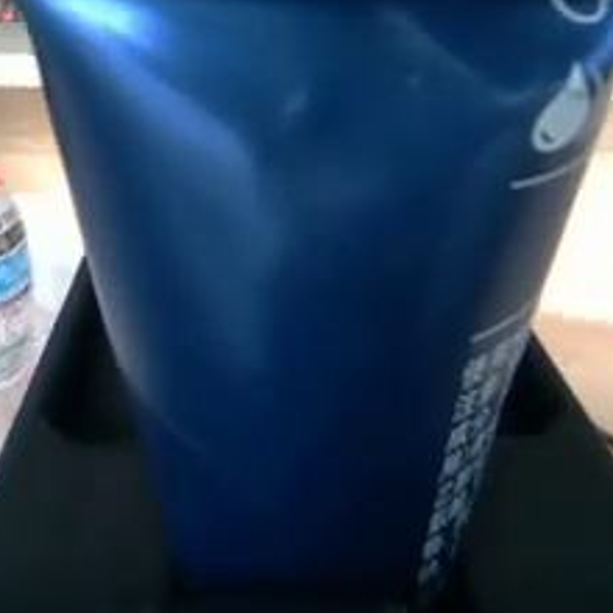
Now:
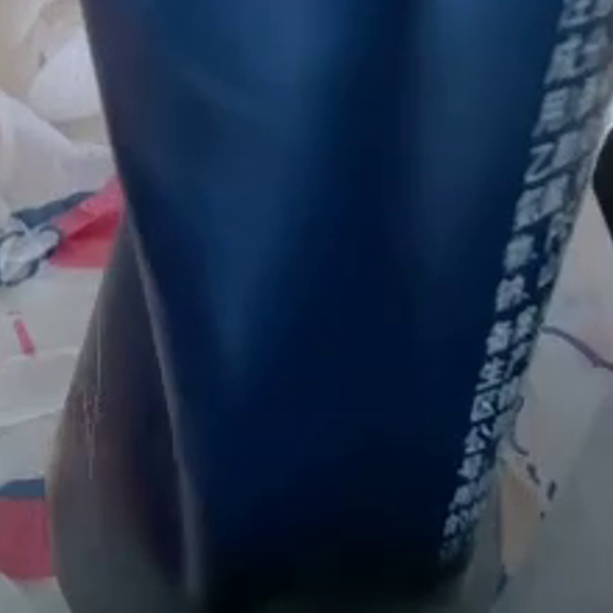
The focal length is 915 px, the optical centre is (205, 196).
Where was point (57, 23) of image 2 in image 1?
hidden
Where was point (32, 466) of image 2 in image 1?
hidden
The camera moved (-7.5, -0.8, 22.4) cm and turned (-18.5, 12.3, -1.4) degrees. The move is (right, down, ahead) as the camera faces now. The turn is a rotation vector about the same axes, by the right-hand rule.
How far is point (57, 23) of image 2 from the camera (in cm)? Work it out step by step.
In image 1: hidden, so can't triangulate
Depth by eye ≈ 22.7 cm
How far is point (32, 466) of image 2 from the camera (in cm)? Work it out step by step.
In image 1: hidden, so can't triangulate
Depth by eye ≈ 16.6 cm
